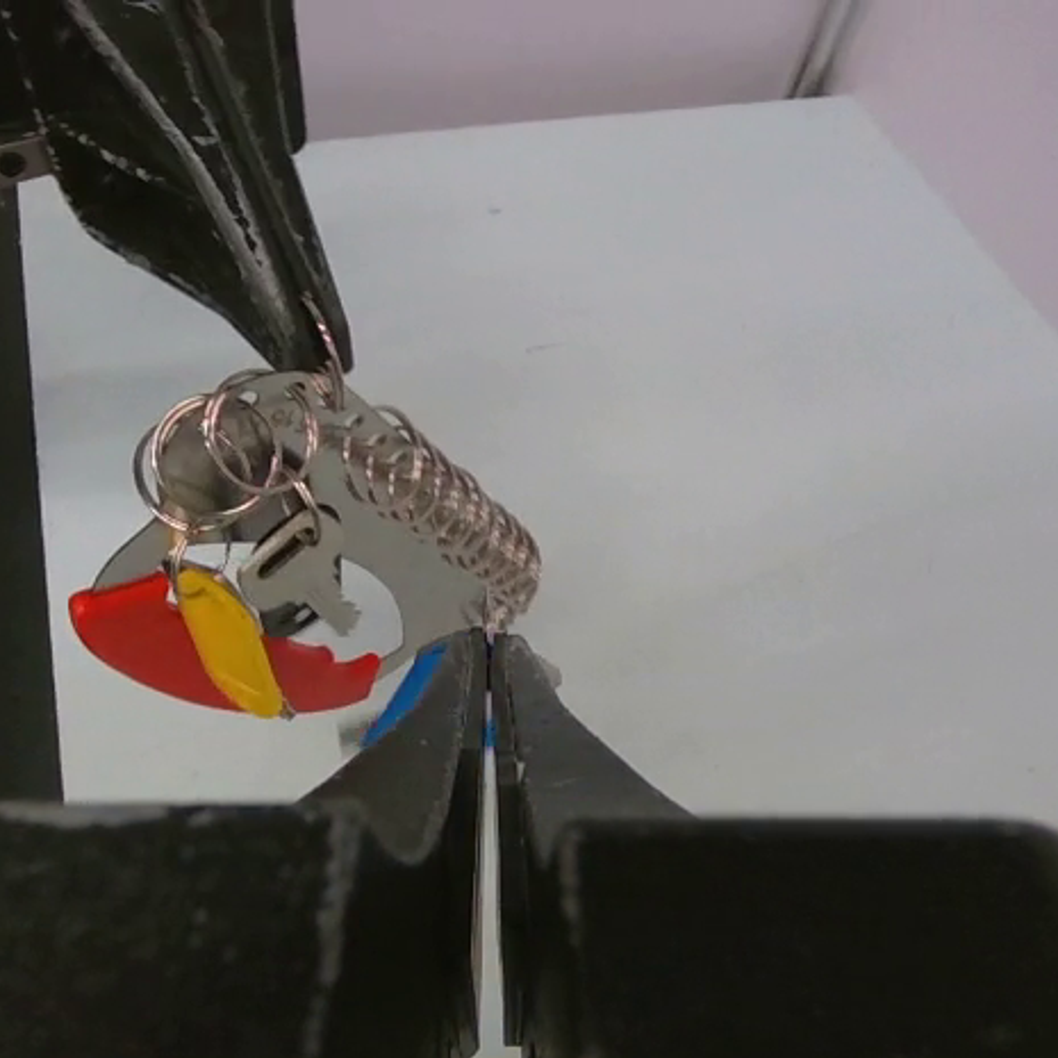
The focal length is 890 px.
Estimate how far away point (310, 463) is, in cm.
17.9
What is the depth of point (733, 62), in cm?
78.2
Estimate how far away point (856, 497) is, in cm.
55.5
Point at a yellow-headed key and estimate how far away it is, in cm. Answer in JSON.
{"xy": [230, 649], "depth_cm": 20.2}
